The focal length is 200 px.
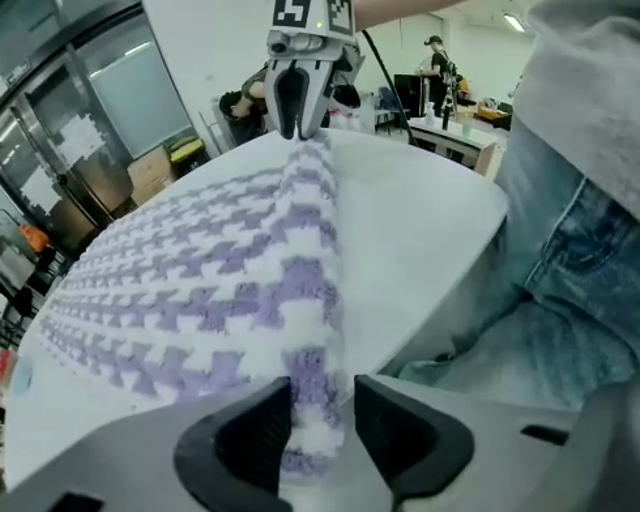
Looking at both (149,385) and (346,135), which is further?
(346,135)

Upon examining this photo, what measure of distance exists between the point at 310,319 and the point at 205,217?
0.22 m

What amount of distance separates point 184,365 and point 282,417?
0.274 feet

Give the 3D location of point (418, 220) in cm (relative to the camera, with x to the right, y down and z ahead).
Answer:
(9.6, -3.7, 18.4)

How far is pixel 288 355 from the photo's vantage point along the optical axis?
0.11m

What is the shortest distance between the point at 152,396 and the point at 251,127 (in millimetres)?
3182

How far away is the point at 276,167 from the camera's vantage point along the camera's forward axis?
32.0 cm

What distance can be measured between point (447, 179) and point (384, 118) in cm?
525.6

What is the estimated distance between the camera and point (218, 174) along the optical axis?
0.38m

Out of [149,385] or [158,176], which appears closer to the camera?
[149,385]

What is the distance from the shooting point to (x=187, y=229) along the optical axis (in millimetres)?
240

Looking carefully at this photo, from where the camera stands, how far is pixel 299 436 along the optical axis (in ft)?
0.28

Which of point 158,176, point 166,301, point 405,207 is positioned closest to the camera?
point 166,301

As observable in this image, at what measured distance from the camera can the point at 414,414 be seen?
55 mm

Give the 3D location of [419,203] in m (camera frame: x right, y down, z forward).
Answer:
(0.108, -0.060, 0.203)

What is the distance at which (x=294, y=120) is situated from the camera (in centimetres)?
25.5

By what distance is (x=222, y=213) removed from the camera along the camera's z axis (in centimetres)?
24.5
